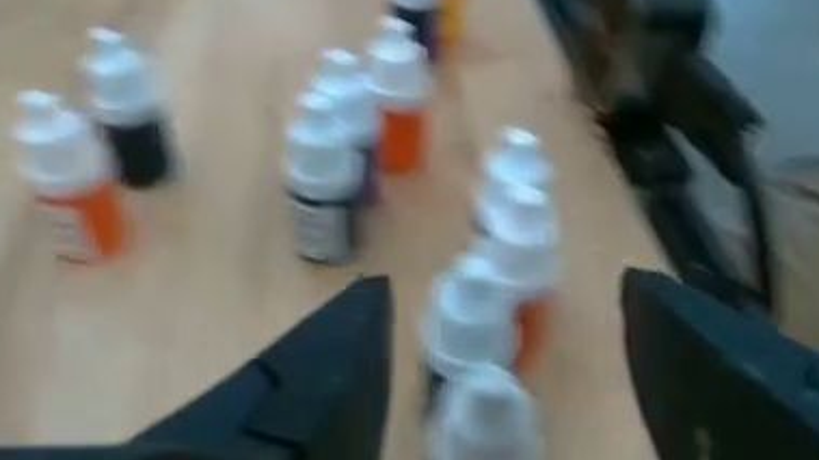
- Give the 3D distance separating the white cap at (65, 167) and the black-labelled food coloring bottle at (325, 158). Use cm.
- about 7.0 cm
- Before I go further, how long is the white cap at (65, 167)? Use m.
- about 0.031 m
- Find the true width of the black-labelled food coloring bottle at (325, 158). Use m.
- about 0.019 m
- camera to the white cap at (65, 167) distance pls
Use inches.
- about 7.4 in
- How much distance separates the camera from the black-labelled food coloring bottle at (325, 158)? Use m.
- about 0.189 m
